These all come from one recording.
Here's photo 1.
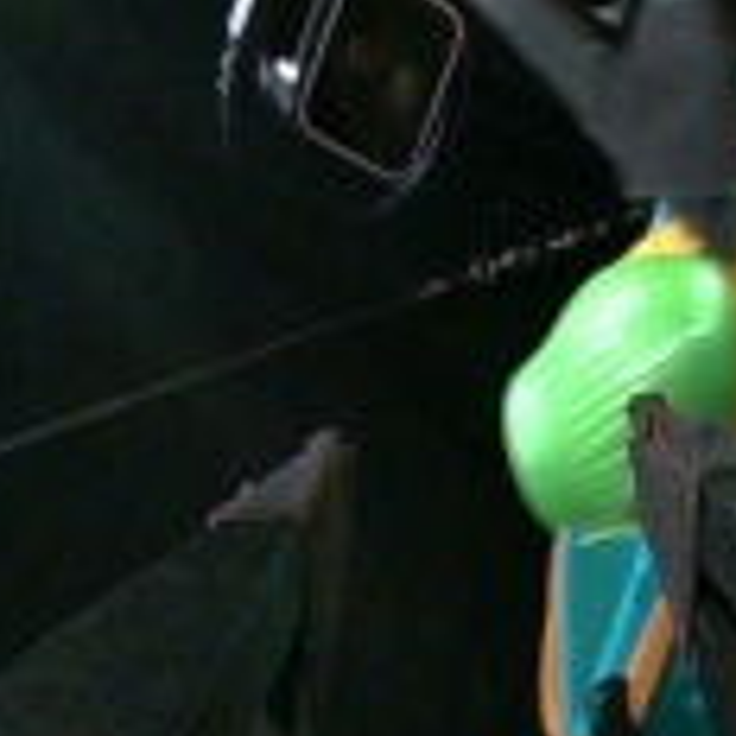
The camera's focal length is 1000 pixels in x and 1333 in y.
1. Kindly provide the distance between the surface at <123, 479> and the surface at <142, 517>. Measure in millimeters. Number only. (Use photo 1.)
21
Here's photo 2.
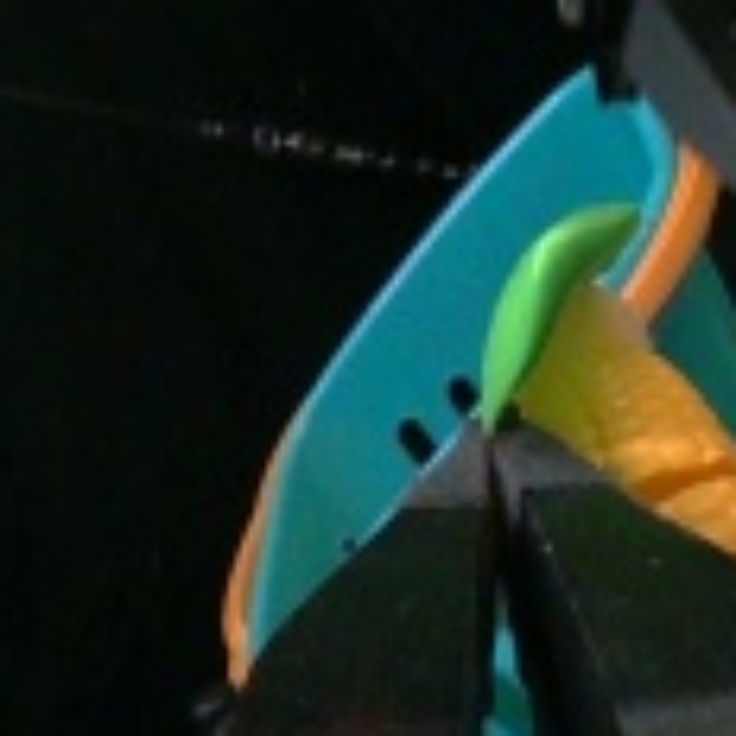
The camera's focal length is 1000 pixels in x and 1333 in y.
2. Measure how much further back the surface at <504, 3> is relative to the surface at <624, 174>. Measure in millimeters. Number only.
258
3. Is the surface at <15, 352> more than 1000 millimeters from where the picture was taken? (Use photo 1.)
nope
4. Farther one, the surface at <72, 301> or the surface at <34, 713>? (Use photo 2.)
surface at <72, 301>
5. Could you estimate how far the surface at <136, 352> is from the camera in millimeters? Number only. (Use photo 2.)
566
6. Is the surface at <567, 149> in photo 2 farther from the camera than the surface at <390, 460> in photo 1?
nope
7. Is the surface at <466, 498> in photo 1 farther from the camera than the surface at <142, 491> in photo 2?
yep
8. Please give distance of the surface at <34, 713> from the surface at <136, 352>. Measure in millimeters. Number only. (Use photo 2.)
155
